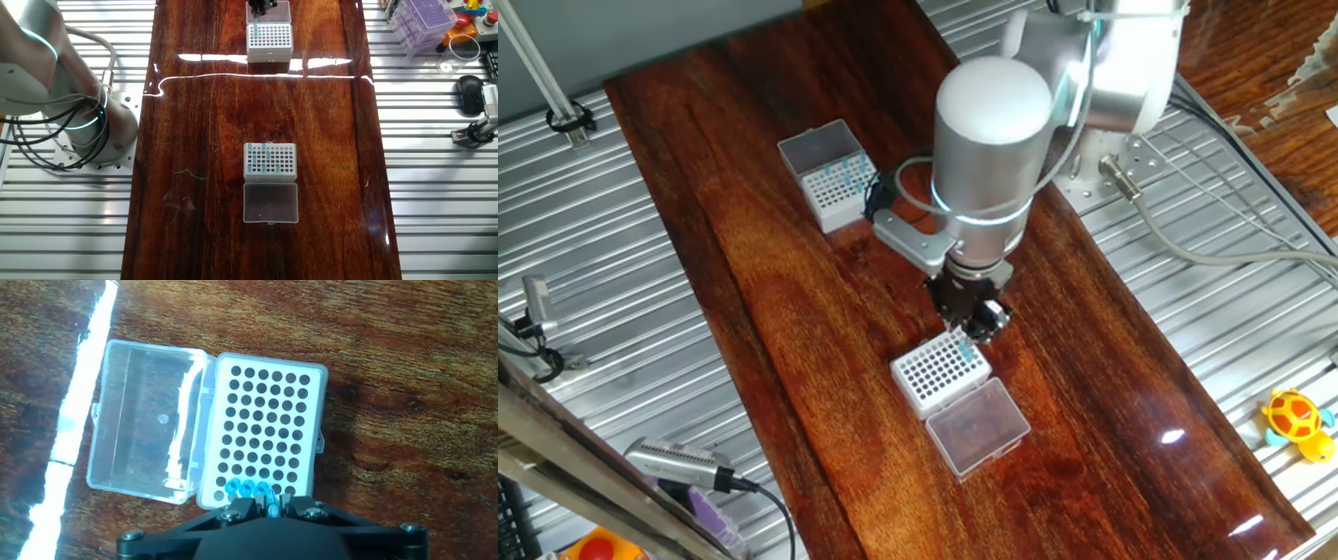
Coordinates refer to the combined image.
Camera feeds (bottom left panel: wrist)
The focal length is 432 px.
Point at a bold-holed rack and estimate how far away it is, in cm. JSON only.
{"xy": [262, 434], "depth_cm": 32.4}
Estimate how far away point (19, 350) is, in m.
0.39
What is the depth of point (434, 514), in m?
0.37
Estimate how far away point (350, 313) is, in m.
0.38
